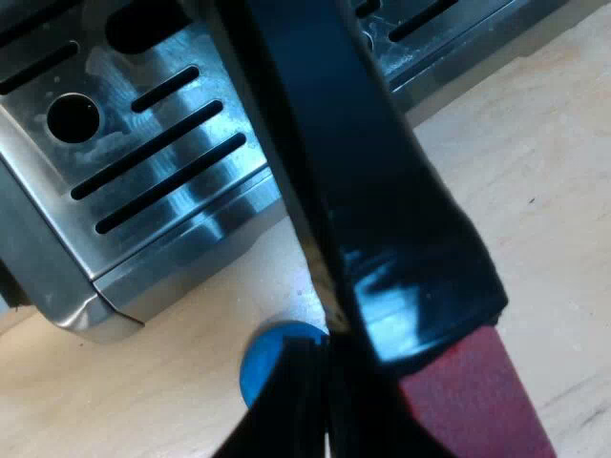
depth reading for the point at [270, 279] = 0.29 meters
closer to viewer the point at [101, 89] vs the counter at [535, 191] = the point at [101, 89]
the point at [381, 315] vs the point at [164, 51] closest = the point at [381, 315]
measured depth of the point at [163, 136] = 0.23 meters
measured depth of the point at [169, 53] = 0.23 meters
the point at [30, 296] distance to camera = 0.22 meters
